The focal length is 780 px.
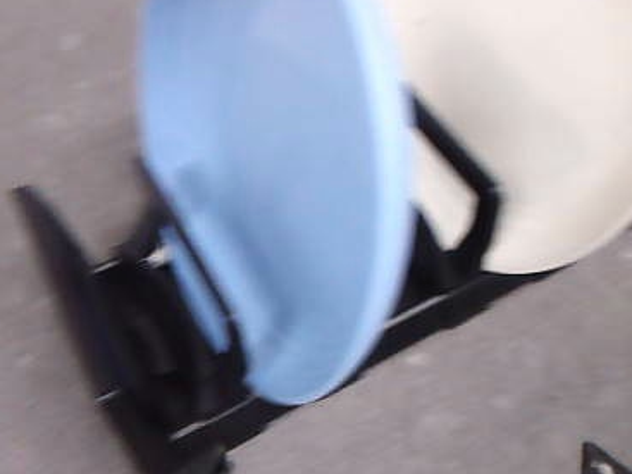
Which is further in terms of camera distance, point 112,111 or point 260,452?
point 112,111

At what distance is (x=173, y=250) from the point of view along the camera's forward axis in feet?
1.307

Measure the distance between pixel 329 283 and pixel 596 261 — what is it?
15.8 centimetres

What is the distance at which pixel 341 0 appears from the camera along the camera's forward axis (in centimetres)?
24.0

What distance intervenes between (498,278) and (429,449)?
3.61 inches

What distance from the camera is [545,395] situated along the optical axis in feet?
1.154

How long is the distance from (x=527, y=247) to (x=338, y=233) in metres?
0.100

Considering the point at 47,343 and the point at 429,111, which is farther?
the point at 47,343

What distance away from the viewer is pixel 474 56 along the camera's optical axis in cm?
39.1

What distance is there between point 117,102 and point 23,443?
229 millimetres

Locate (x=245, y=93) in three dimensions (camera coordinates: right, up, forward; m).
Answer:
(-0.031, 0.064, 0.361)

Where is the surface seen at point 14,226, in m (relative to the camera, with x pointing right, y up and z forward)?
(-0.163, 0.005, 0.452)

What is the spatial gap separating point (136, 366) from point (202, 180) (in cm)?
10.7

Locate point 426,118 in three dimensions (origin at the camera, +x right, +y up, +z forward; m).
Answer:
(0.052, 0.056, 0.366)

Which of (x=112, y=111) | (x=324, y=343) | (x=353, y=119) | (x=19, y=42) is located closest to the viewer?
(x=353, y=119)

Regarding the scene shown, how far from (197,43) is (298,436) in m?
0.185

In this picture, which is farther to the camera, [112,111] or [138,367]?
[112,111]

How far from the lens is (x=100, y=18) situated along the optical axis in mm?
569

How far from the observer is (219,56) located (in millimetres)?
367

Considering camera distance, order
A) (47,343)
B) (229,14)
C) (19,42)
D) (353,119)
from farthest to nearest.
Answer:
(19,42)
(47,343)
(229,14)
(353,119)

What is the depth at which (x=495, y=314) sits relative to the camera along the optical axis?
0.385 meters

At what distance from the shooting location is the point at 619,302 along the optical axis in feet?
1.245

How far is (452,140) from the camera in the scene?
353 millimetres
